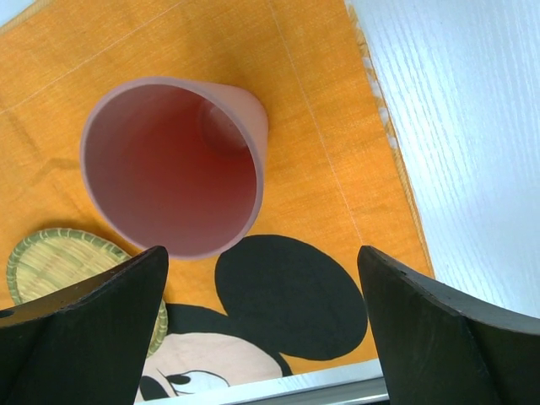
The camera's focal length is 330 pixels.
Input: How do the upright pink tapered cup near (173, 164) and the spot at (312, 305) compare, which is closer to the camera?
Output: the upright pink tapered cup near (173, 164)
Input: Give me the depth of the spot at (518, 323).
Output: 2.6 inches
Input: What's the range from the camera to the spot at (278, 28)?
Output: 9.2 inches
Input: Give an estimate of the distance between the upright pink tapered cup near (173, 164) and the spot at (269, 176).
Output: 3.5 inches
